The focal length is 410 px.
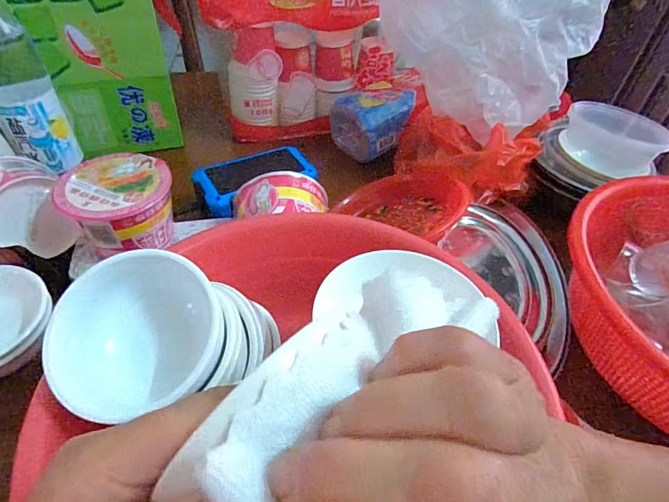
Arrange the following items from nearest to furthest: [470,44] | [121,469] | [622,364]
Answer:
[121,469] < [622,364] < [470,44]

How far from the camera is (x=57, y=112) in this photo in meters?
0.46

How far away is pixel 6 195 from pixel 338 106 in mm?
397

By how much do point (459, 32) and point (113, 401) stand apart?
461 millimetres

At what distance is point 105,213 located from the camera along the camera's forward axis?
35.1 cm

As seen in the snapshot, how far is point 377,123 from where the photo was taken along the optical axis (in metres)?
0.55

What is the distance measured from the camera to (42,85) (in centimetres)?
44.3

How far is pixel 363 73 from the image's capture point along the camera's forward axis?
61.6 centimetres

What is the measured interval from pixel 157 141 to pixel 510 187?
0.48 metres

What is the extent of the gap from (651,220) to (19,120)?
2.152 feet

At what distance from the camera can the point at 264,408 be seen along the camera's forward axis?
0.391 feet

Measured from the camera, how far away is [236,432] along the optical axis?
116mm

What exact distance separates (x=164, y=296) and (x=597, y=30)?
1.819 ft

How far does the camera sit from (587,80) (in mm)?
1121

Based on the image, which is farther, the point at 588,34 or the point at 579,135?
the point at 579,135

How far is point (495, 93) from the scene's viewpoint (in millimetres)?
445

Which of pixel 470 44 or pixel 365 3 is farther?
pixel 365 3

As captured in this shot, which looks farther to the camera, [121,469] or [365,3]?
[365,3]

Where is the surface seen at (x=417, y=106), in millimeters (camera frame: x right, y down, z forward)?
(112, -193, 551)

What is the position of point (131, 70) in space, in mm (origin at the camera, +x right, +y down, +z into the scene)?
(-253, -225, 515)

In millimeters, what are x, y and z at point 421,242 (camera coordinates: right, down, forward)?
(75, -7, 353)

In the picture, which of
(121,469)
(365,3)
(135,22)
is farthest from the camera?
(365,3)

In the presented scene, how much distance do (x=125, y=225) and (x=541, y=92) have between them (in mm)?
441
